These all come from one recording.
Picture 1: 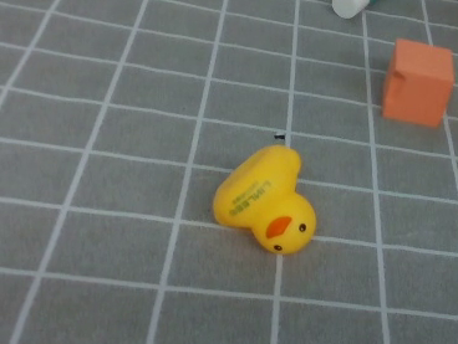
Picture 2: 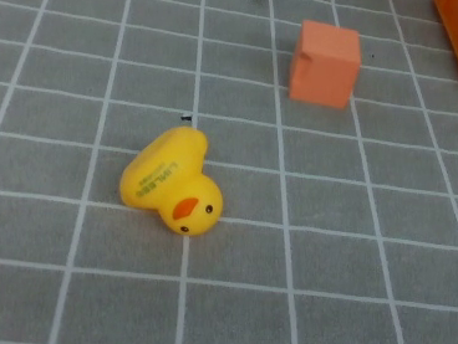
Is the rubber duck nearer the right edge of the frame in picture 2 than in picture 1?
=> No.
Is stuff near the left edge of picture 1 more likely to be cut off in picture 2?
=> Yes.
